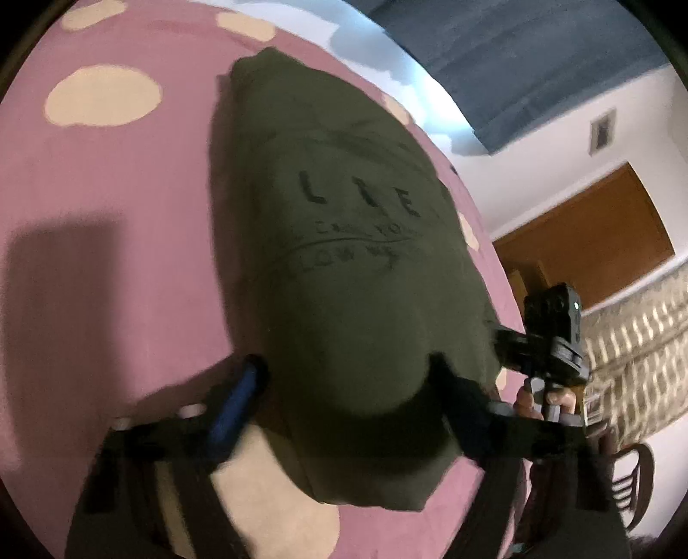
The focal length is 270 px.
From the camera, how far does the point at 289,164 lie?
0.377 feet

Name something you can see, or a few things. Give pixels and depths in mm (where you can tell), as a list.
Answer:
- chair [632,482]
- pink bedspread [108,224]
- small olive-green garment [344,258]: 101 mm
- brown wooden door [594,232]
- dark blue curtain [538,56]

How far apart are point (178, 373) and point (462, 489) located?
237 millimetres

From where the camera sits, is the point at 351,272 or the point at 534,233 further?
the point at 534,233

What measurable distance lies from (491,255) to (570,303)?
1.335 ft

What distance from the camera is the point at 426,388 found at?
0.094 metres

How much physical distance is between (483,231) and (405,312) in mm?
680

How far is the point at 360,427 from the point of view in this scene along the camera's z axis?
0.086m

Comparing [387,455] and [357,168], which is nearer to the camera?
[387,455]

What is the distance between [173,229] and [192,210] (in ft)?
0.054

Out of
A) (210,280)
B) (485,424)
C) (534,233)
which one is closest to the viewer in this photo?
(485,424)

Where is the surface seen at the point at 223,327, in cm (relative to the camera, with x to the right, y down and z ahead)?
(-5.8, 1.8, 11.4)

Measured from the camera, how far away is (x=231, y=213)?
0.448 feet

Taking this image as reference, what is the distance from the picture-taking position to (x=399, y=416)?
0.087 meters

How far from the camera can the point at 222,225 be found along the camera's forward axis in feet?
0.431

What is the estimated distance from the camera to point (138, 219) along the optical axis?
0.095m

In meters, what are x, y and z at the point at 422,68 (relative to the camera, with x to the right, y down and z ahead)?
(0.235, -0.676, 0.577)

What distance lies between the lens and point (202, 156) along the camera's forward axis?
0.434ft
